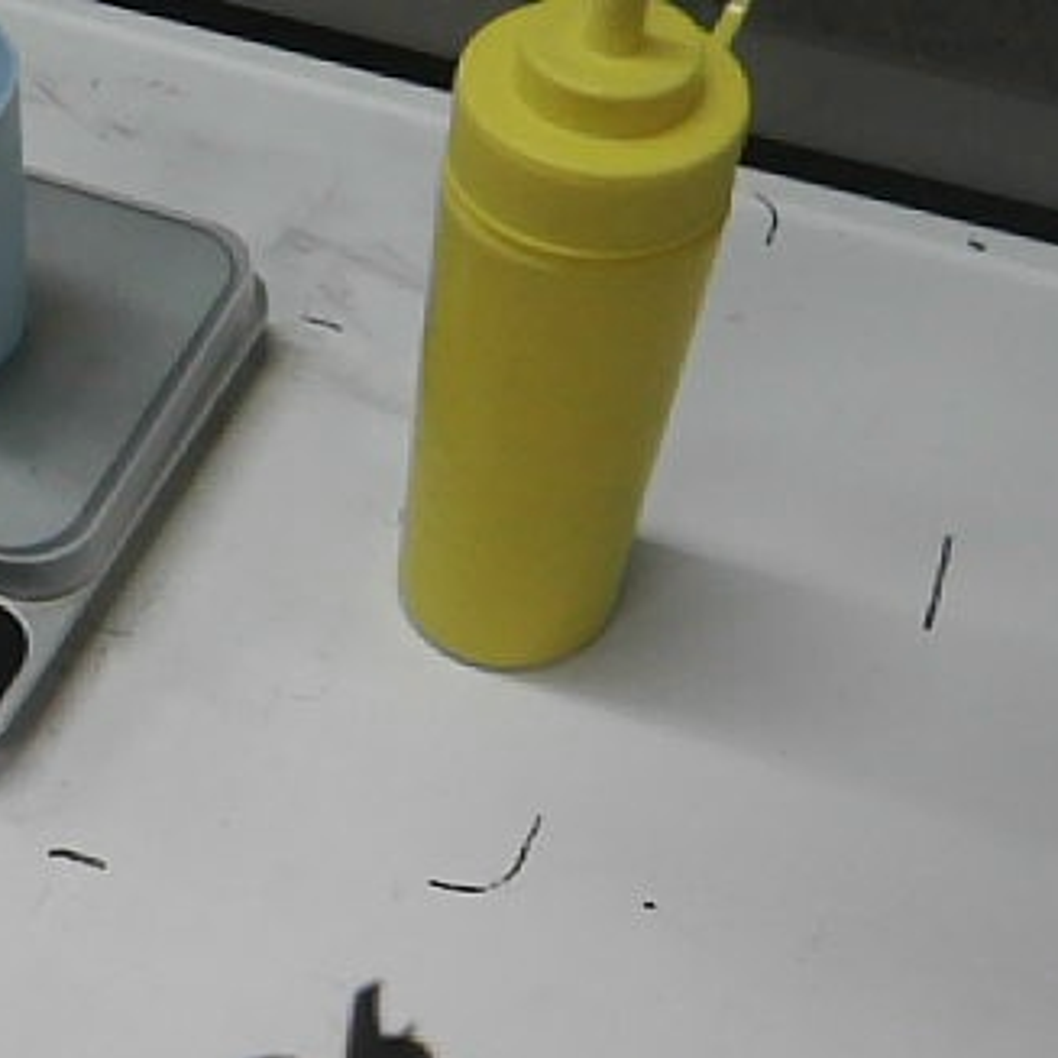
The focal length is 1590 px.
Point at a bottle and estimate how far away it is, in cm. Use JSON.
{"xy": [603, 111], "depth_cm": 31.2}
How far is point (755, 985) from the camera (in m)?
0.393
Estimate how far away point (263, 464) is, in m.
0.488
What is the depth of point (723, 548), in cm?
47.4
